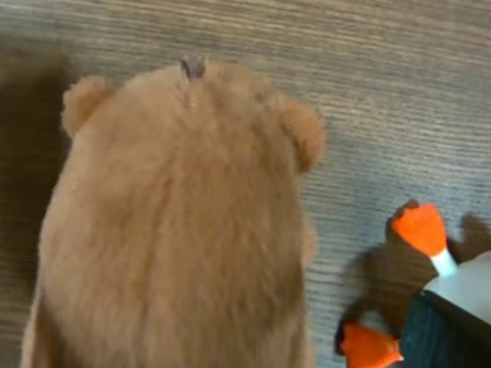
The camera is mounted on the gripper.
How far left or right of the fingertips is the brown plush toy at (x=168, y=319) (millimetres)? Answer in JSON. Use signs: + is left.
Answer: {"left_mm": 5}
